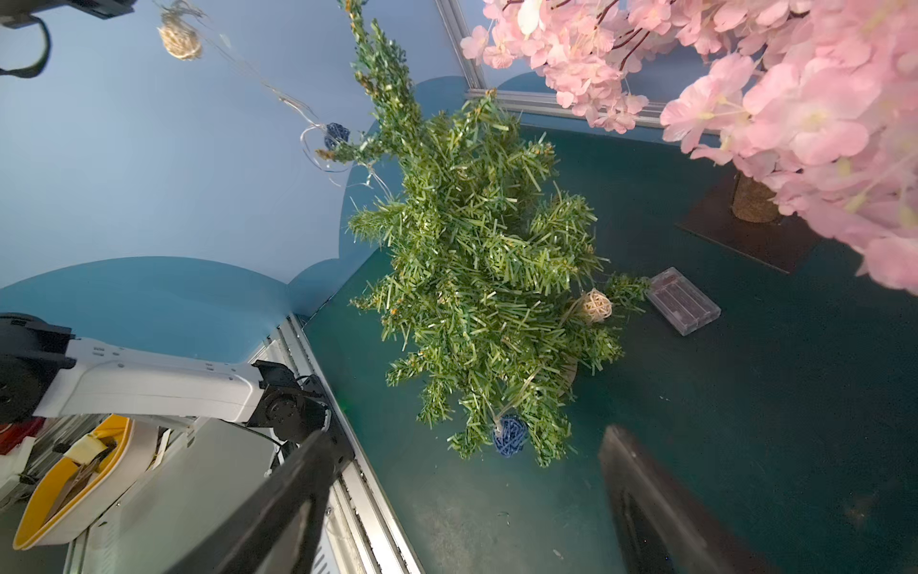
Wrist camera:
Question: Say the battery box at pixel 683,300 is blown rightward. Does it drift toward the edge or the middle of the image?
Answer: The edge

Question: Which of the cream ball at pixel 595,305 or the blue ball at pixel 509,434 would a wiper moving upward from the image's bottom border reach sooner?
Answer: The blue ball

